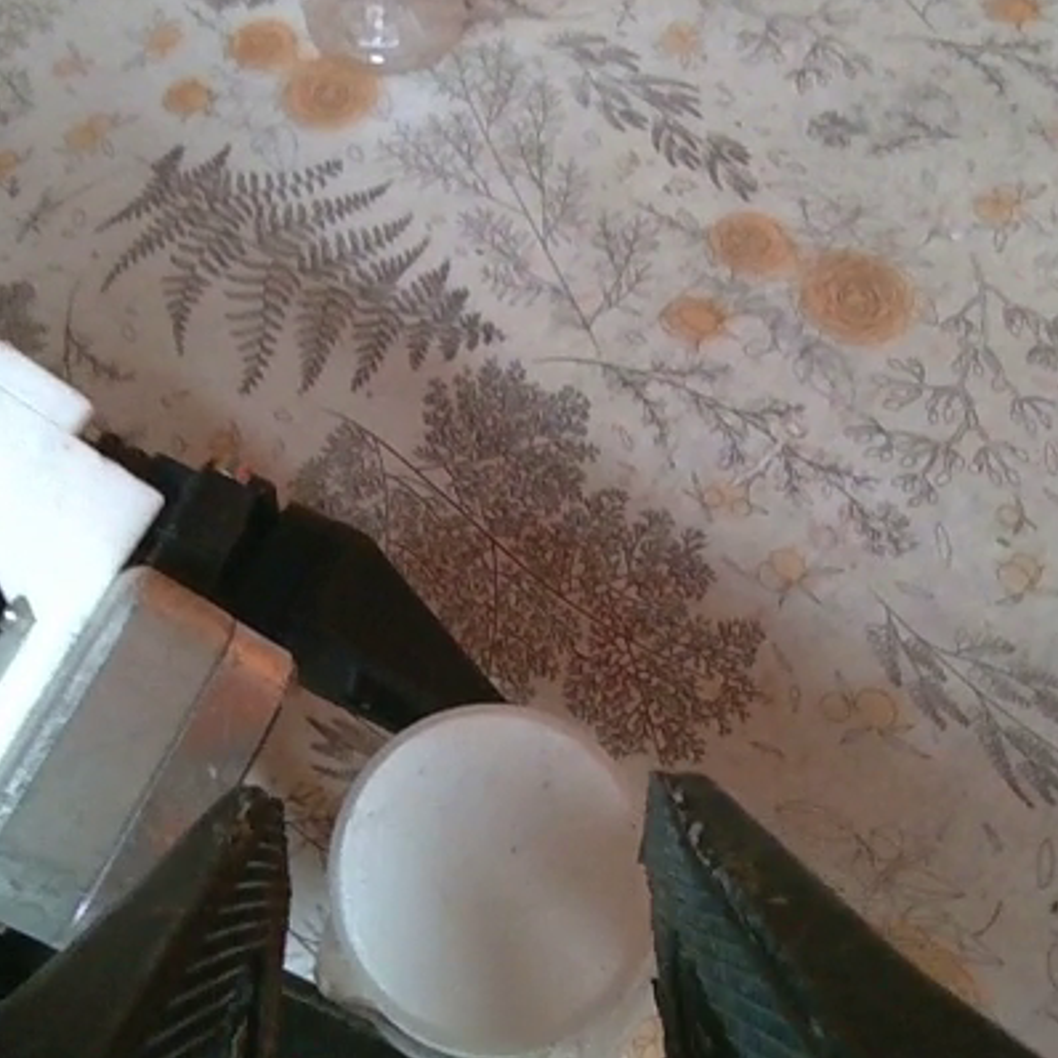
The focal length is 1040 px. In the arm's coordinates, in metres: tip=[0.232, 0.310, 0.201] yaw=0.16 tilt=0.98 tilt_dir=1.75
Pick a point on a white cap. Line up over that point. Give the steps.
White cap: pixel (482, 894)
Where the gripper would land: (475, 874)
Offset right in the picture ≈ 0.001 m
Offset up in the picture ≈ -0.002 m
Picture right, in the arm's axes = (cos(yaw), sin(yaw)) = (cos(0.16), sin(0.16)) = (0.987, 0.159)
Picture up, in the arm's axes = (-sin(yaw), cos(yaw)) = (-0.159, 0.987)
Move = offset right * picture right + offset up * picture up = 0.001 * (0.987, 0.159) + (-0.002) * (-0.159, 0.987) = (0.001, -0.002) m
New position = tip + move = (0.232, 0.310) + (0.001, -0.002) = (0.233, 0.308) m
Length of the move = sqrt(0.001^2 + (-0.002)^2) = 0.002 m
Already lined up (within 0.02 m)? 0.002 < 0.02, so yes
